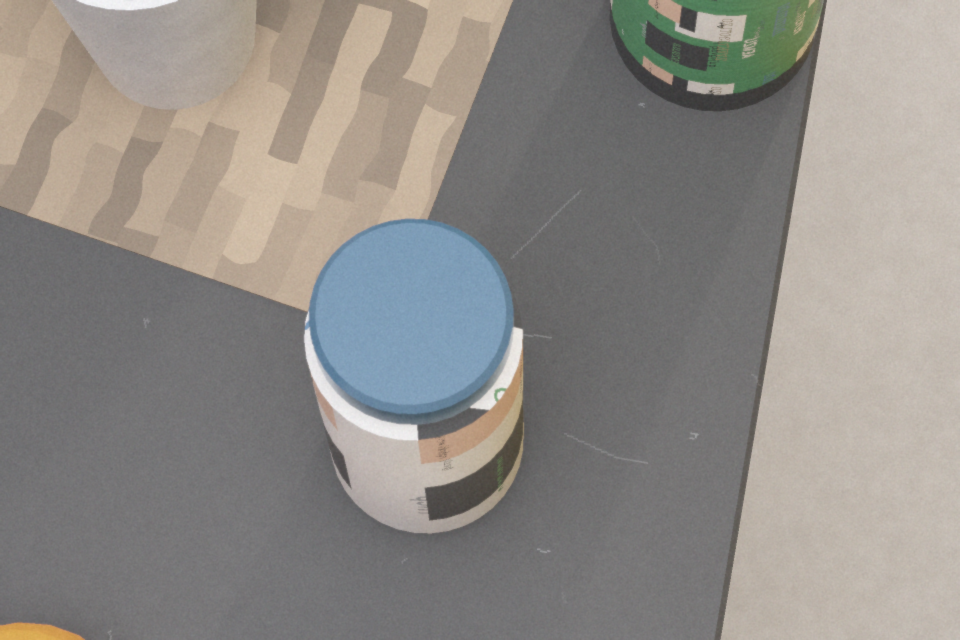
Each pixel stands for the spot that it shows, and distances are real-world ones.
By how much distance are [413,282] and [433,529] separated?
0.432 ft

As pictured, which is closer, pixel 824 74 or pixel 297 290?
pixel 297 290

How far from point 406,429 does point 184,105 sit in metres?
0.198

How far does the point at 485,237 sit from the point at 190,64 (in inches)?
4.35

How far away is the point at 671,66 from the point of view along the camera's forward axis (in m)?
0.923

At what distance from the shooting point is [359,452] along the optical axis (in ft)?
2.719

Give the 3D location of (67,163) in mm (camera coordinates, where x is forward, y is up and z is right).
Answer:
(947, 51, -134)

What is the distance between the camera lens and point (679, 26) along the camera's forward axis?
2.924 ft

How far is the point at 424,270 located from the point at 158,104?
0.618ft

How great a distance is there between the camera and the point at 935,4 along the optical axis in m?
1.637

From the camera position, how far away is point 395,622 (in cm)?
90.1

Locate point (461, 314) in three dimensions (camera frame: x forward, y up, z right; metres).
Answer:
(0.787, 0.001, -0.005)

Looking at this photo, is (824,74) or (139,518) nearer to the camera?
(139,518)

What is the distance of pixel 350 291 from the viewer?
789 millimetres

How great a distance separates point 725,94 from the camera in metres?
0.936

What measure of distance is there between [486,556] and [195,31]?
18.5cm

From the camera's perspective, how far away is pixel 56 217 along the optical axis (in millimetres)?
941

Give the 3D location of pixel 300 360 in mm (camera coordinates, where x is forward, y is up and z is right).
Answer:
(927, -13, -57)

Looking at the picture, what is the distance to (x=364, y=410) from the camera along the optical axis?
0.789 meters

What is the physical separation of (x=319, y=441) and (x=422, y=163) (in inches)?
3.87

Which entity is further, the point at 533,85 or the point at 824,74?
the point at 824,74
